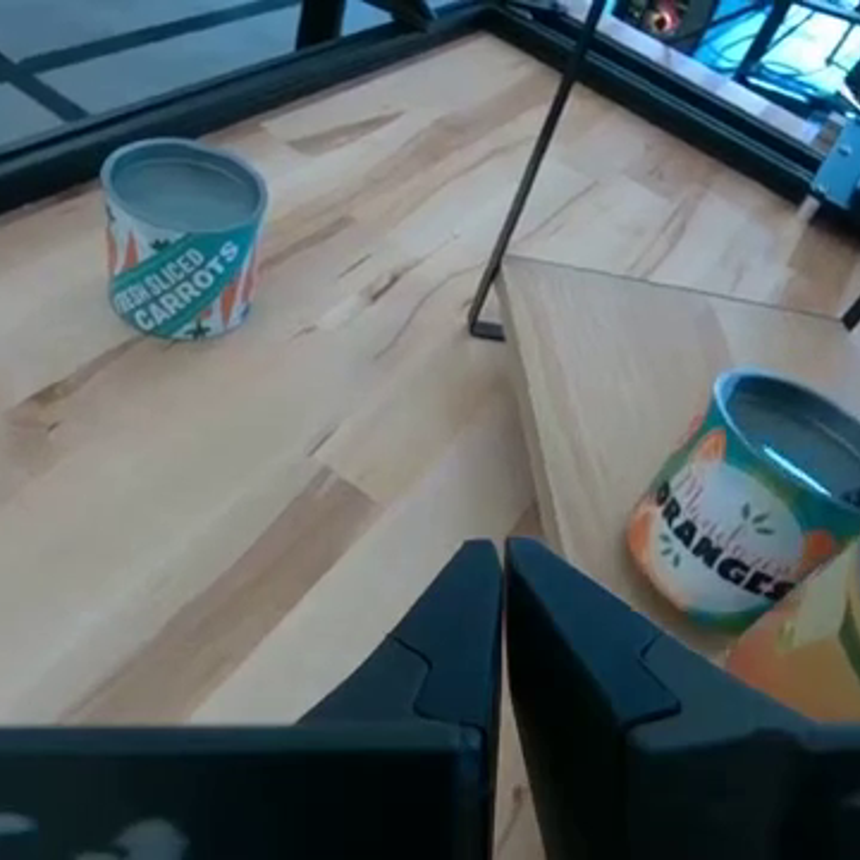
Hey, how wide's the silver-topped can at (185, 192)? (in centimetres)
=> Maybe 5.8 cm.
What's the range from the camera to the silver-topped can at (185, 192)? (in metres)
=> The depth is 0.319 m.
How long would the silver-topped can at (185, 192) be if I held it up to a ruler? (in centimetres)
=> 8.4 cm, roughly.
